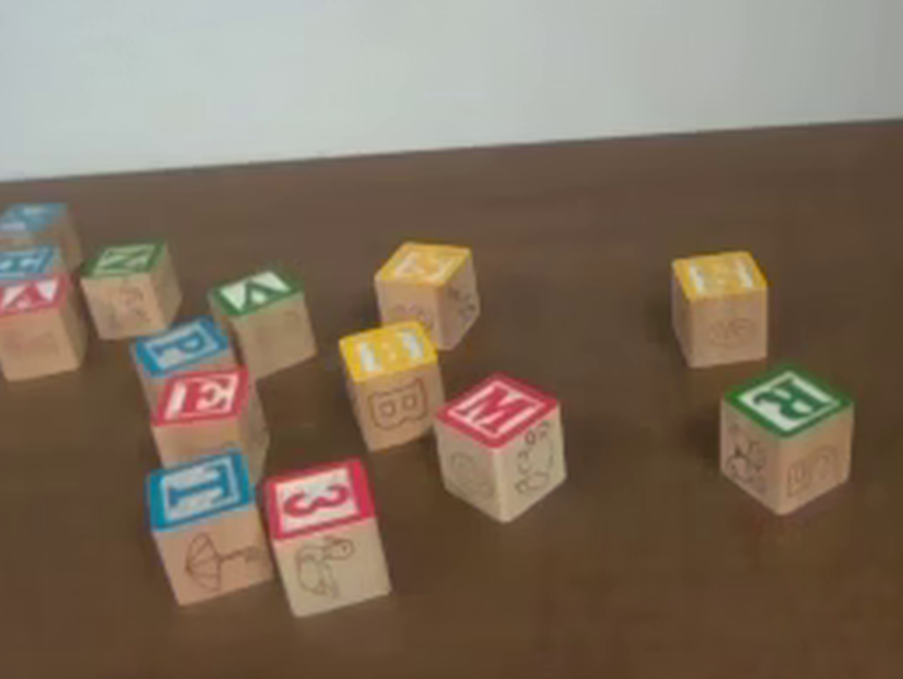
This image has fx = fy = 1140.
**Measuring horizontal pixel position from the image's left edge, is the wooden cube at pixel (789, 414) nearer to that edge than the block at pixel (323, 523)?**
no

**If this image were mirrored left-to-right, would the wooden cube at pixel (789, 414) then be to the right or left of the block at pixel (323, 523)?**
left

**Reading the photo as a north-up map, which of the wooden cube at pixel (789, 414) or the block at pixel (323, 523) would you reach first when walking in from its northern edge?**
the wooden cube

